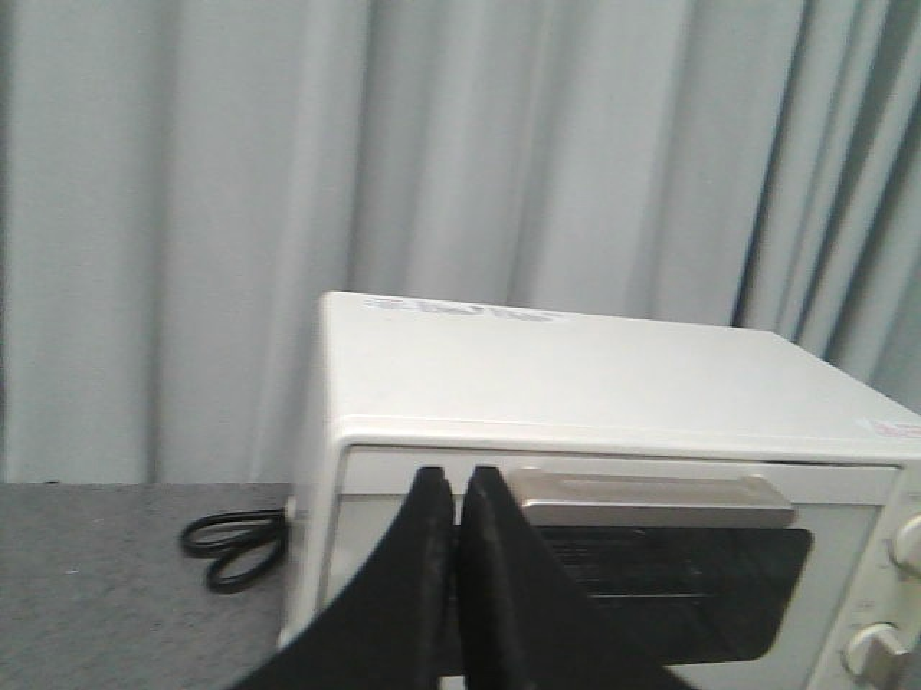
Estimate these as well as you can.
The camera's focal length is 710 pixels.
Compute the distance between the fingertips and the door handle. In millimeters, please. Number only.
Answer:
228
